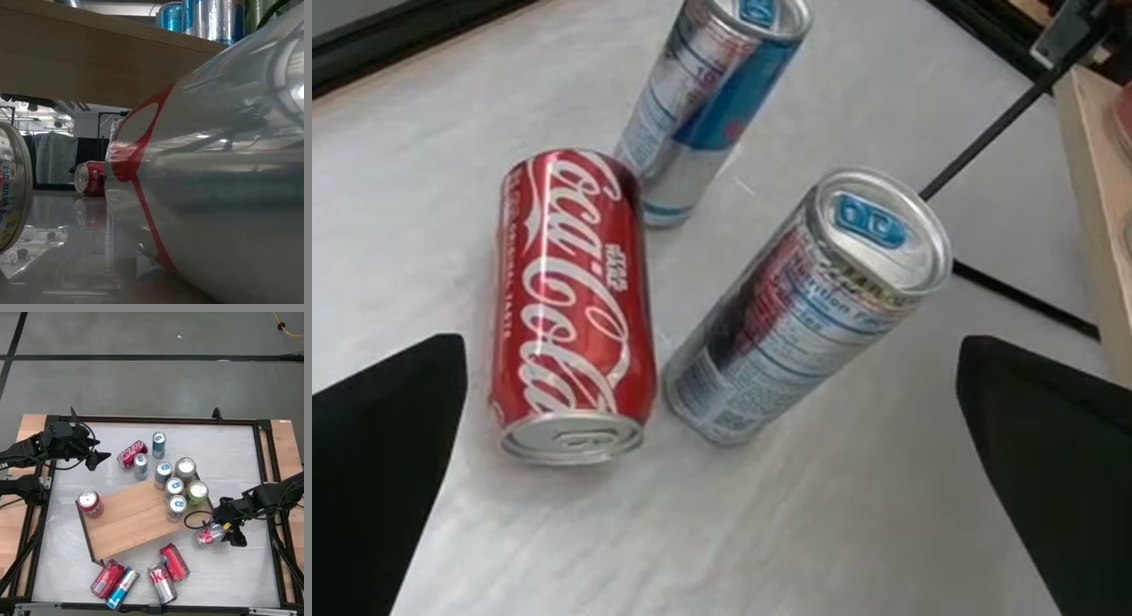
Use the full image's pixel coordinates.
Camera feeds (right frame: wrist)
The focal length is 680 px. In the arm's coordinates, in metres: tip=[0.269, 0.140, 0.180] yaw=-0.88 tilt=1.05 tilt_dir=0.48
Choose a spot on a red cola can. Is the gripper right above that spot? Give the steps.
Red cola can: pixel (572, 305)
Going straight down, the gripper lands at: (498, 593)
Offset right in the picture ≈ 0.004 m
Offset up in the picture ≈ 0.083 m
Picture right, in the arm's axes = (cos(yaw), sin(yaw)) = (cos(-0.88), sin(-0.88)) = (0.637, -0.771)
Picture up, in the arm's axes = (-sin(yaw), cos(yaw)) = (0.771, 0.637)
Move = offset right * picture right + offset up * picture up = 0.004 * (0.637, -0.771) + 0.083 * (0.771, 0.637) = (0.067, 0.050) m
Goal = tip + move = (0.269, 0.140) + (0.067, 0.050) = (0.336, 0.190) m
Length of the move = sqrt(0.067^2 + 0.050^2) = 0.084 m
Lined up (within 0.02 m)? 0.084 >= 0.02, so no
